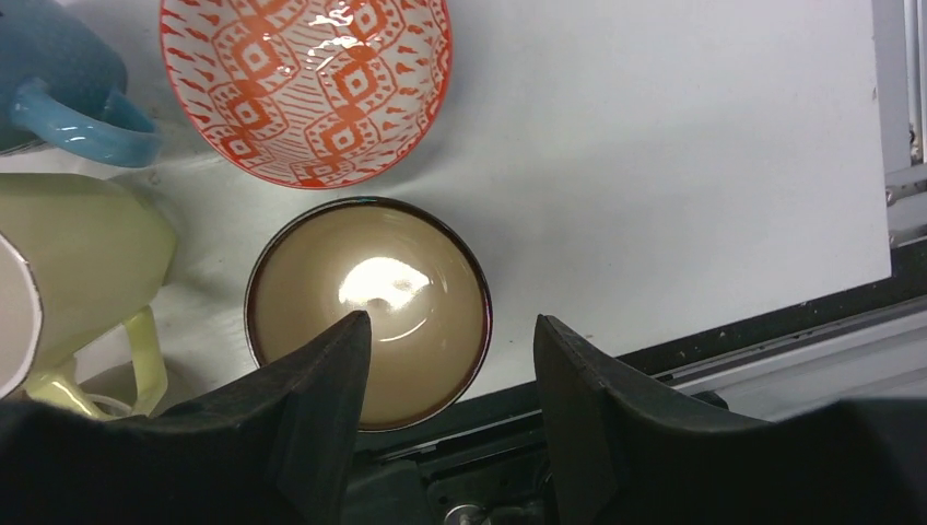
| fingertip distance (the blue mug at (53,97)) (cm) | 17.1 |
| the red-patterned bowl at (311,77) z-depth (cm) | 23.8 |
| sideways offset of the red-patterned bowl at (311,77) from fingertips (cm; use signs: + is right) | -7.2 |
